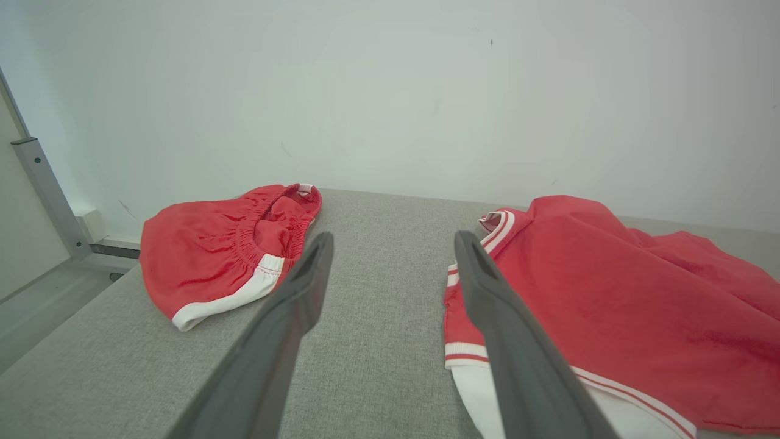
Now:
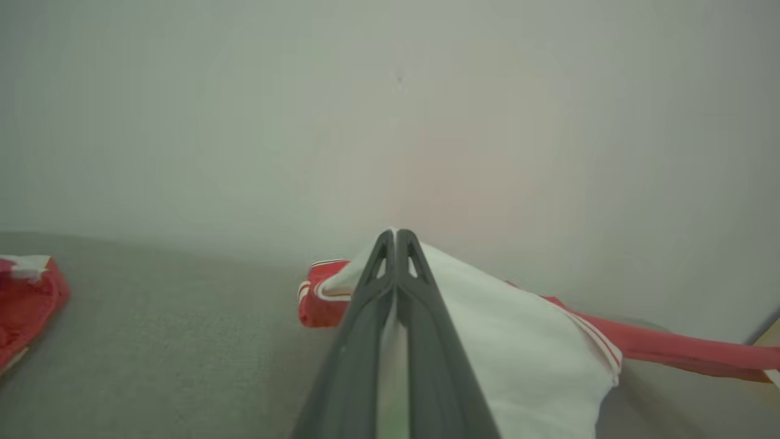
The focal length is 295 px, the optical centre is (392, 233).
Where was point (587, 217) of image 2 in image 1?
[711, 134]
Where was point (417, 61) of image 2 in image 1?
[512, 28]
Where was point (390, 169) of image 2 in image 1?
[499, 121]
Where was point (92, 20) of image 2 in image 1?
[295, 61]
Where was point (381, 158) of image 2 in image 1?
[491, 112]
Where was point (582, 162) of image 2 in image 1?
[693, 78]
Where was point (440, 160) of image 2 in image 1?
[543, 104]
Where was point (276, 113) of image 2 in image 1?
[409, 95]
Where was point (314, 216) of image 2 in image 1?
[441, 169]
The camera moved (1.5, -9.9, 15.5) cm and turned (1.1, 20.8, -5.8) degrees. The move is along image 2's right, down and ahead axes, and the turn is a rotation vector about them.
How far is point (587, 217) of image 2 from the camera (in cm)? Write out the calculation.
Same point in image 1: (711, 134)
Lens distortion: too large to triangulate
Depth by eye ≈ 59.8 cm
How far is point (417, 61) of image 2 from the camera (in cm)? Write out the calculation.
Same point in image 1: (512, 28)
Lens distortion: small
Without the rotation = (512, 28) rotated by (-1.1, -20.8, 5.8) degrees = (416, 60)
Disparity in x = 416 − 417 = -1 px, too small to triangulate
Depth by eye ≈ 41.5 cm
